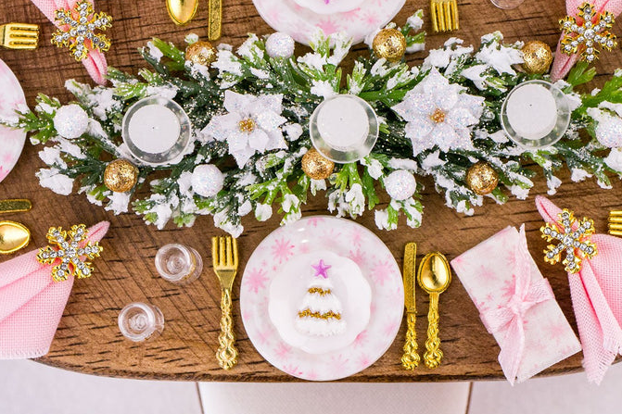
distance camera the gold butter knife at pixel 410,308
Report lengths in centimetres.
11.5 cm.
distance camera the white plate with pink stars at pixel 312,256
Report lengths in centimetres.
11.3 cm.
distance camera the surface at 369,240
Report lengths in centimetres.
11.4 cm.
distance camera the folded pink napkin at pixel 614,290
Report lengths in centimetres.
11.3 cm.
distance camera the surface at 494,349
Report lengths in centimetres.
11.6 cm.
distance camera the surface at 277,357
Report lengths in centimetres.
11.3 cm.
